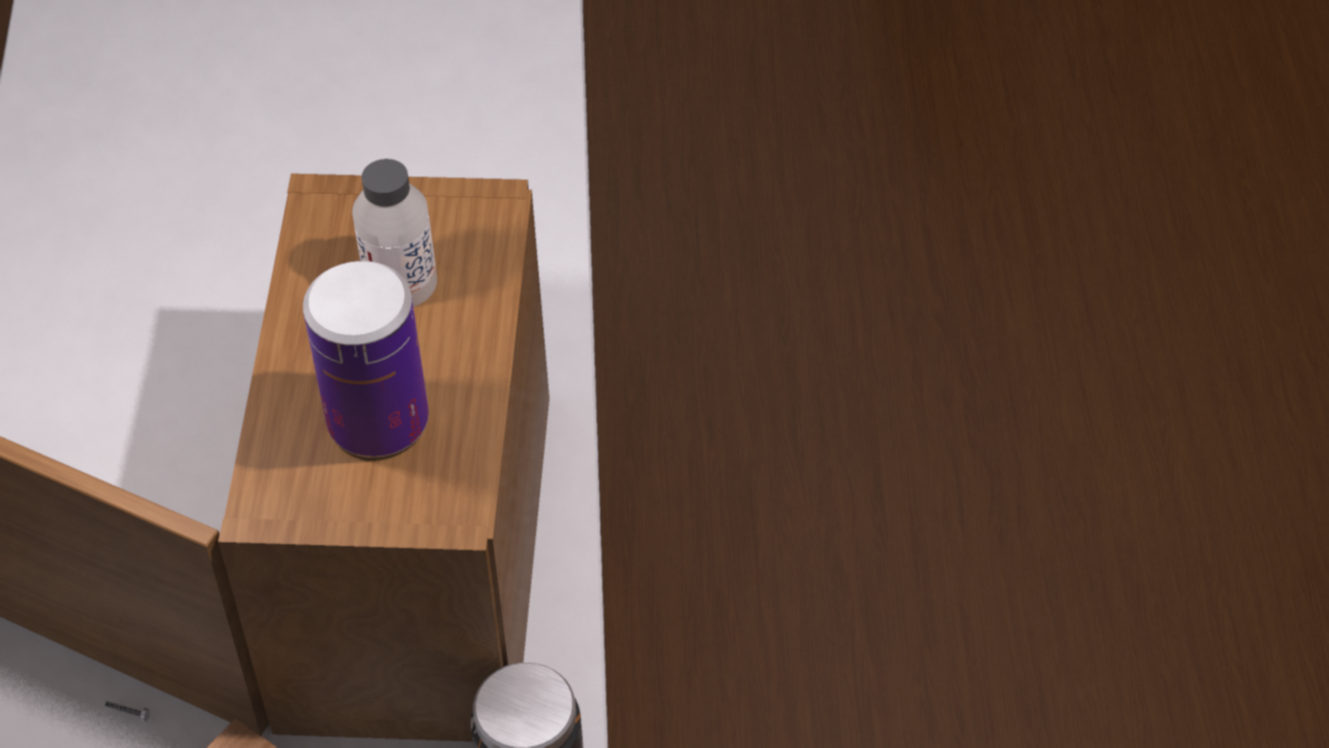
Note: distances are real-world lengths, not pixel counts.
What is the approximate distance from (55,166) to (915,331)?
1.350 metres

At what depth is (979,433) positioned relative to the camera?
3.000m

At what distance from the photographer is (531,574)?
1.774 metres

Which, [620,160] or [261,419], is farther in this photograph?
[620,160]

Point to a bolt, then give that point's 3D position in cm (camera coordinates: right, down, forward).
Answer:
(120, 707), at (-38.2, 23.4, 171.1)

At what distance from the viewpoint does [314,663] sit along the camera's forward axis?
1.625 m

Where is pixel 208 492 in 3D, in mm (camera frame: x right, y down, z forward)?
(-343, 89, 1834)

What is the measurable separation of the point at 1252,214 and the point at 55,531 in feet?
6.630

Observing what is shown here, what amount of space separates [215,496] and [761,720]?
3.503 feet

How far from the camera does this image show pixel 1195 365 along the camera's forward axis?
10.042 ft

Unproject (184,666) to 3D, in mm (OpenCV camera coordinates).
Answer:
(-329, 201, 1672)

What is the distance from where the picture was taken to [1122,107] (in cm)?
334.3

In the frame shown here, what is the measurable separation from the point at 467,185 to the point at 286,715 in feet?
1.271

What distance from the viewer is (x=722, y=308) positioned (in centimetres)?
313.1

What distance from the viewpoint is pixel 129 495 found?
5.053 ft

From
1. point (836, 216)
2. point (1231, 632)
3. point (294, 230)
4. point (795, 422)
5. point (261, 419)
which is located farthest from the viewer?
point (836, 216)

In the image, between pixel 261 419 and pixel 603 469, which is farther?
pixel 603 469

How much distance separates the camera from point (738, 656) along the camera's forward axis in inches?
110.49

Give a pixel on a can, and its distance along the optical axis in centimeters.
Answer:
(366,358), 147.3 centimeters
